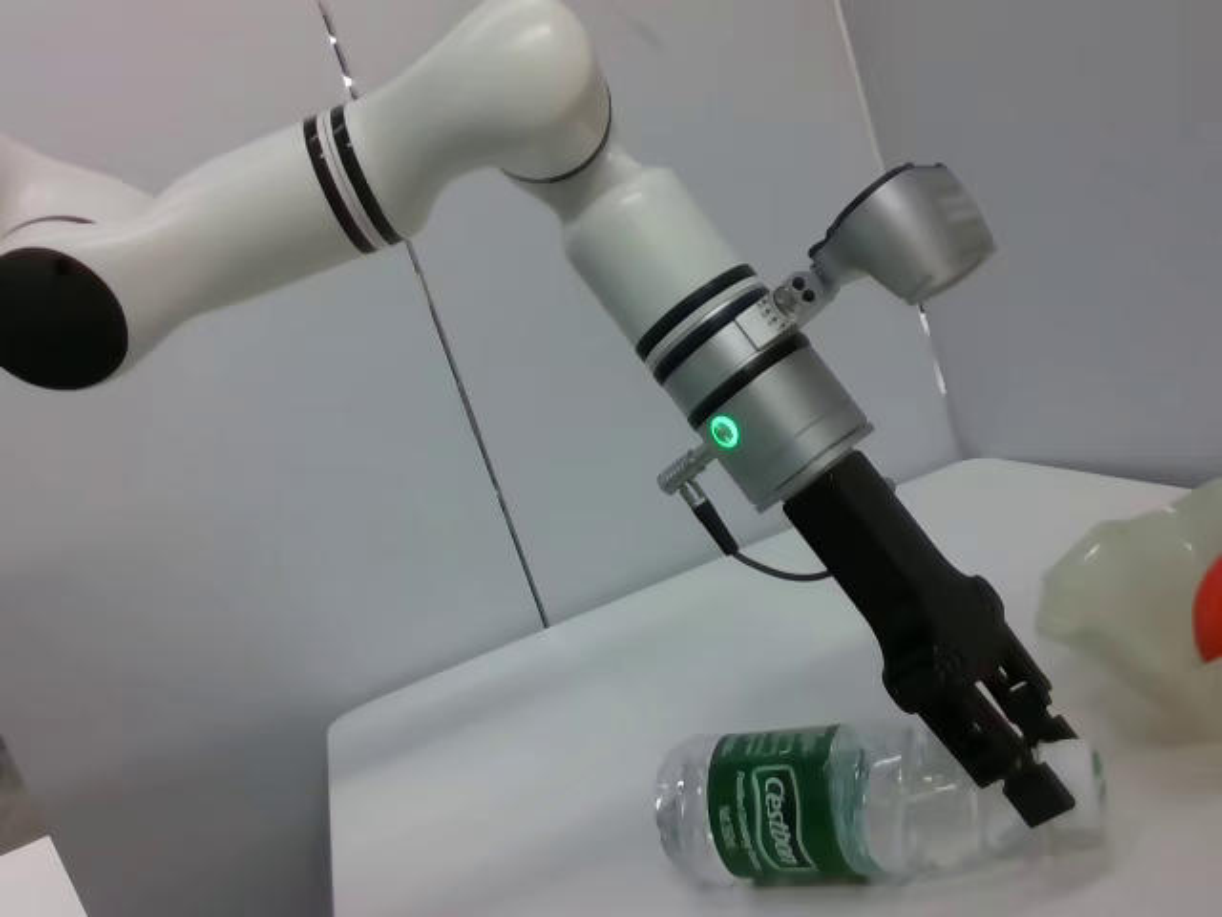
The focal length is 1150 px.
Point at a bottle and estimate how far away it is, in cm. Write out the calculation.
Pixel: (829, 803)
Opposite edges: (657, 816), (1105, 789)
Apparent span = sqrt((1105 - 657)^2 + (816 - 789)^2) = 449 px
Actual span: about 19.1 cm
Distance from the camera = focal length * actual span / apparent span = 1150 * 19.1 / 449 = 48.9 cm
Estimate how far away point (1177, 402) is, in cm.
78.6
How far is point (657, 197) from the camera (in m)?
0.474
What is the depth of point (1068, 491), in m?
0.862
